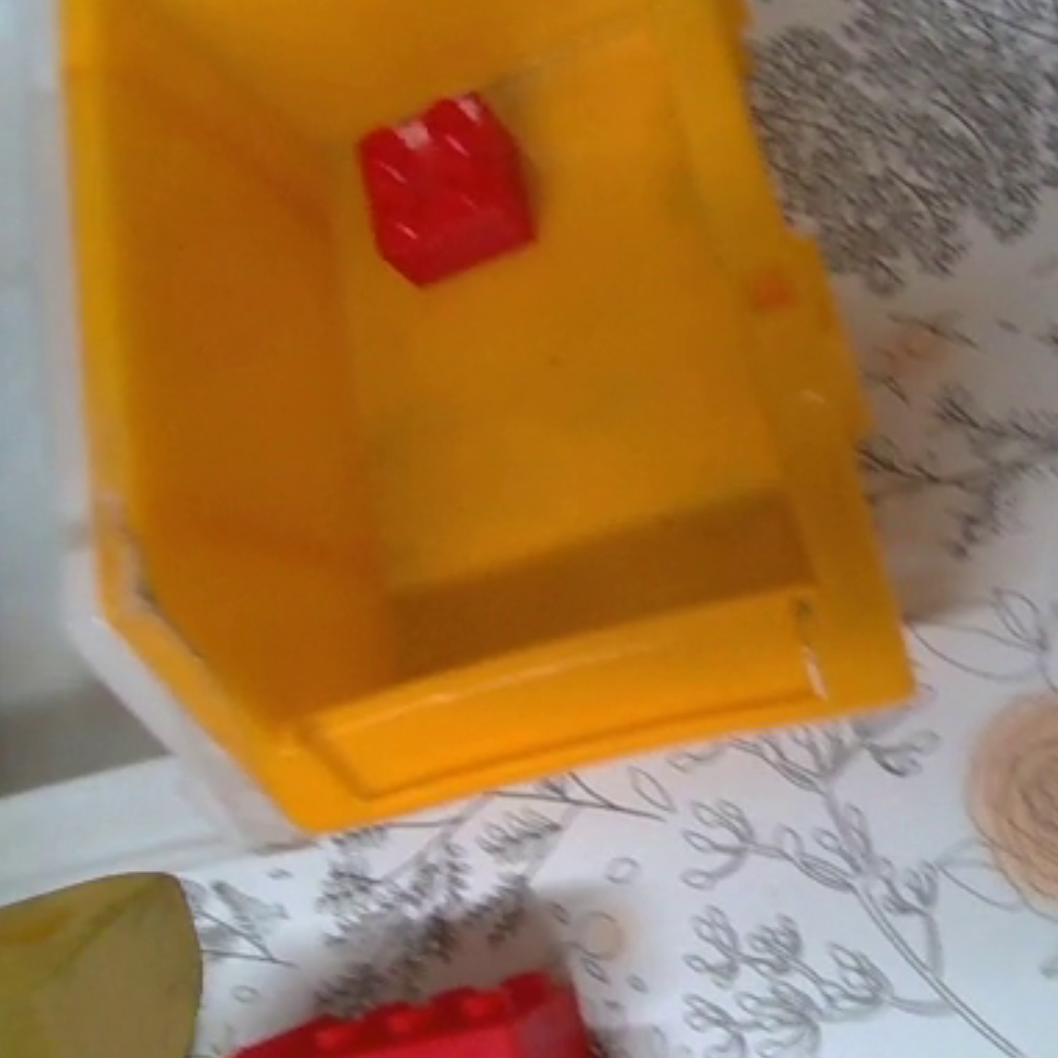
1. What's the distance from my viewpoint to the orange bin?
approximately 9.4 inches
2. the red square lego at (440, 170) how wide
approximately 1.4 inches
